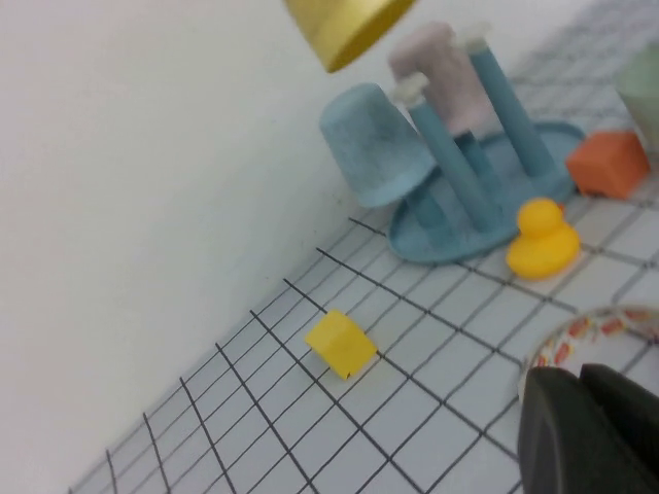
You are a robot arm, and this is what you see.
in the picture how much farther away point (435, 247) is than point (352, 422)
approximately 0.109 metres
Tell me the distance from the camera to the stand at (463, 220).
approximately 0.548 metres
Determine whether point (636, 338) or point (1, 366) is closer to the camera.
point (636, 338)
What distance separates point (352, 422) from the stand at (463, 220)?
approximately 0.210 metres
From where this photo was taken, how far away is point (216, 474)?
approximately 0.486 metres
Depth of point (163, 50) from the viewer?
approximately 0.574 metres
